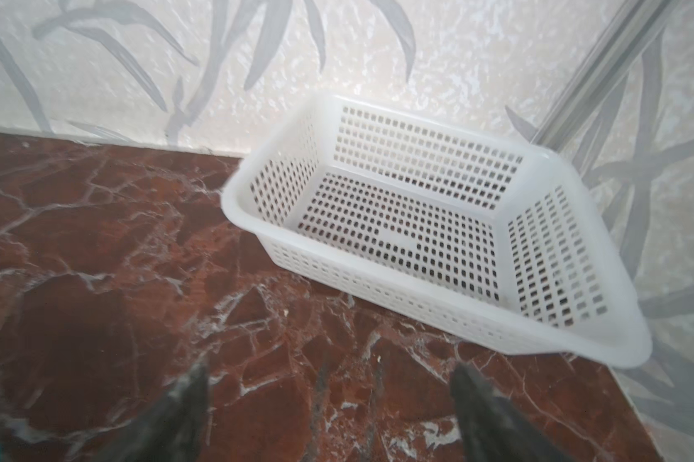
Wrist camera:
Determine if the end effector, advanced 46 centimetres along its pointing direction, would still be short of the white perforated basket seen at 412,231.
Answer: No
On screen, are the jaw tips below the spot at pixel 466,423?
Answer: No
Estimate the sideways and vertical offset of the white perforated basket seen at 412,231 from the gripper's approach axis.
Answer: Right 123 millimetres, then down 108 millimetres
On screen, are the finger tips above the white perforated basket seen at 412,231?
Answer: No
